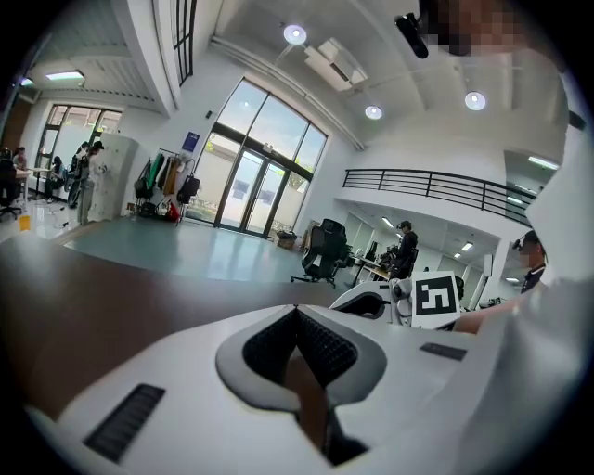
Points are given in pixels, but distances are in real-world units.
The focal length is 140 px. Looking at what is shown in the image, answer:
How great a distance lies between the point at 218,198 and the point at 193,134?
1786 millimetres

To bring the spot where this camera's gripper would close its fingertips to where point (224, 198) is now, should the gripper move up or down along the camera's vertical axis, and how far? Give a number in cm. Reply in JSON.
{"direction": "up", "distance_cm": 116.4}

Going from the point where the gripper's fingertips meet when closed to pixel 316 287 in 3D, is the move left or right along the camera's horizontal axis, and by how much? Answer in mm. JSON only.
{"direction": "right", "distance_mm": 89}

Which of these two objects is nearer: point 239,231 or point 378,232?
point 239,231

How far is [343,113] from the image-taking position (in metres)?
4.09

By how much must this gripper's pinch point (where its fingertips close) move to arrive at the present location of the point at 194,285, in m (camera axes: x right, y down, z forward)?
(-0.276, 0.073, 0.204)

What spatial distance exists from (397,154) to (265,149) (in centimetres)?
428.1

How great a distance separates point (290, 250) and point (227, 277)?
283.0 cm

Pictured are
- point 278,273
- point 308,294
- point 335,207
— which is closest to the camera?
point 308,294

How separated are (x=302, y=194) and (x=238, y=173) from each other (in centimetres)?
229.4

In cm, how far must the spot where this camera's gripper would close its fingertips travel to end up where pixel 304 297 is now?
42.7

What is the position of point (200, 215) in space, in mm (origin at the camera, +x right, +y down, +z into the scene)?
(-2641, -603, 3454)

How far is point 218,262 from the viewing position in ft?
6.90

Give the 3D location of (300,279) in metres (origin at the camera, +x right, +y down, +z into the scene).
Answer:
(0.072, 0.736, 2.372)

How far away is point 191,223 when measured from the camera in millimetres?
3253

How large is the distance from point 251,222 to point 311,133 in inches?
149.02

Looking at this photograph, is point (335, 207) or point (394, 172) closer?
point (394, 172)

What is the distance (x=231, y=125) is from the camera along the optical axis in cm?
303.1

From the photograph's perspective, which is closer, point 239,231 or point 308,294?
point 308,294

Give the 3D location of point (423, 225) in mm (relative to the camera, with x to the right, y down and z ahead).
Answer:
(4339, -390, 3810)

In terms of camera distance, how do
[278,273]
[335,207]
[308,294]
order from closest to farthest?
1. [308,294]
2. [278,273]
3. [335,207]

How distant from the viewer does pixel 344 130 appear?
13.932 ft

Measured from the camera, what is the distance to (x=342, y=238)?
1.93 metres

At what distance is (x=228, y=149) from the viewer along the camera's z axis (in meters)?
3.26

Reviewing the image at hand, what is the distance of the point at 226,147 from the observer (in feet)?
10.57

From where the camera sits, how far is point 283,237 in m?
4.55

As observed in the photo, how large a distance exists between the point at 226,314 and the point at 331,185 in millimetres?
5553
